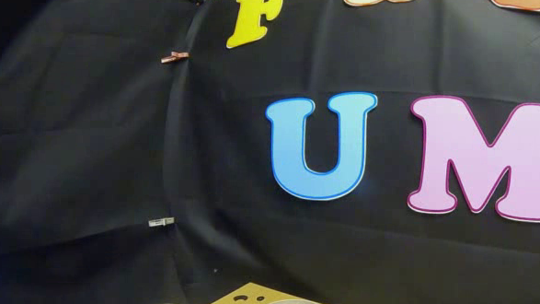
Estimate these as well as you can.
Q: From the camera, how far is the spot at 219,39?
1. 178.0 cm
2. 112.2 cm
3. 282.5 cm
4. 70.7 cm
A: 2
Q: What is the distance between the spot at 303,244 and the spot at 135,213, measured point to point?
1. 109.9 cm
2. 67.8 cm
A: 2
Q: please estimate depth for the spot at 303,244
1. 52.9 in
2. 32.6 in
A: 2
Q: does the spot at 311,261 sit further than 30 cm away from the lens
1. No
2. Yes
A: 2
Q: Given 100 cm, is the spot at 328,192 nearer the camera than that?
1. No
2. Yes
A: 2
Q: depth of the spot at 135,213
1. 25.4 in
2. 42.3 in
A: 2
